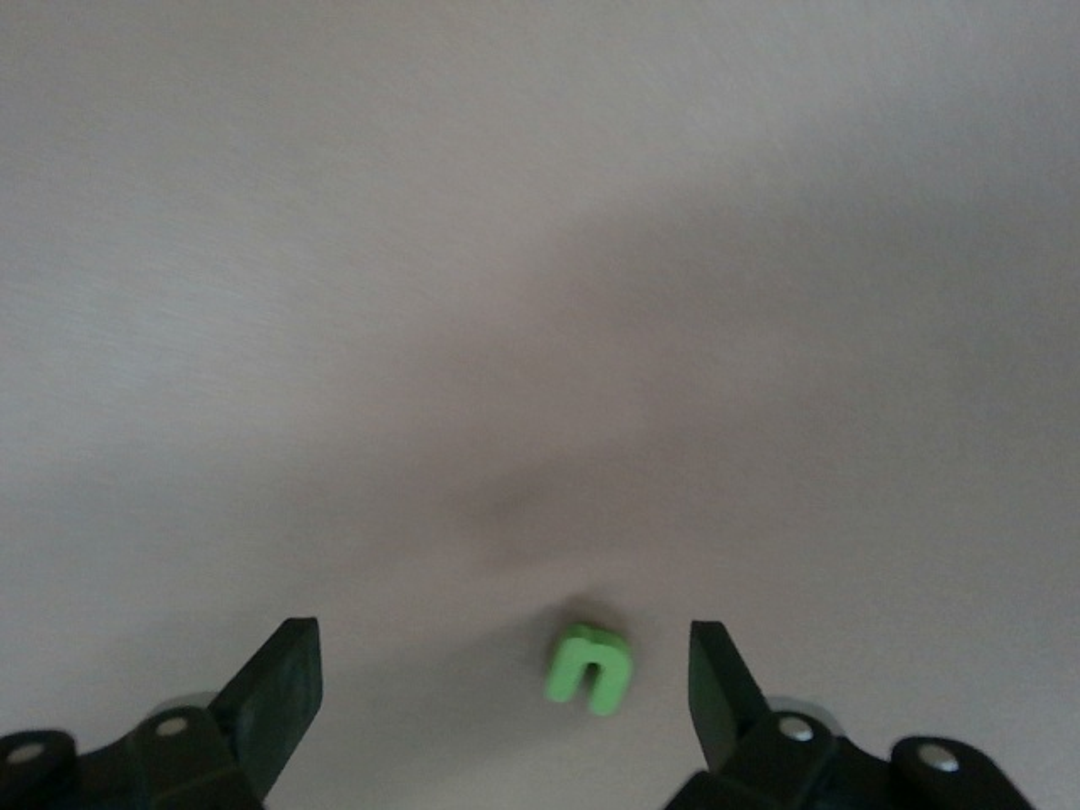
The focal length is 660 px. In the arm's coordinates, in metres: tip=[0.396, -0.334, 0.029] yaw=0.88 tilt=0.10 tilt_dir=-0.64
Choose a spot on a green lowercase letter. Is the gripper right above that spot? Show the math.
Green lowercase letter: pixel (591, 647)
Spot straight below the gripper: (511, 589)
Error right in the picture ≈ 0.024 m
Error up in the picture ≈ -0.016 m
Picture right, in the arm's axes = (cos(yaw), sin(yaw)) = (cos(0.88), sin(0.88)) = (0.637, 0.771)
Picture up, in the arm's axes = (-sin(yaw), cos(yaw)) = (-0.771, 0.637)
Move = error right * picture right + error up * picture up = 0.024 * (0.637, 0.771) + (-0.016) * (-0.771, 0.637) = (0.028, 0.008) m
New position = tip + move = (0.396, -0.334) + (0.028, 0.008) = (0.424, -0.326) m
Distance to move = sqrt(0.028^2 + 0.008^2) = 0.029 m
Lined up (within 0.02 m)? 0.029 >= 0.02, so no
